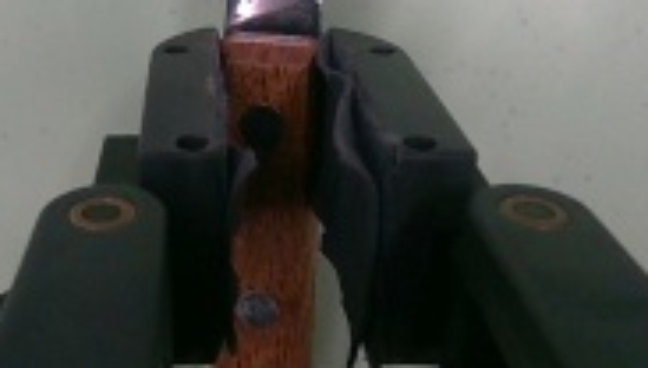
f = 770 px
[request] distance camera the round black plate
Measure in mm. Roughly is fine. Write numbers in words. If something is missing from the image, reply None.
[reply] None
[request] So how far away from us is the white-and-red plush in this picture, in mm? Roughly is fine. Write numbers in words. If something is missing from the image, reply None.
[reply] None
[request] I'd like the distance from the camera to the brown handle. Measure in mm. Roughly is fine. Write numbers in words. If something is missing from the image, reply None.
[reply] one hundred four millimetres
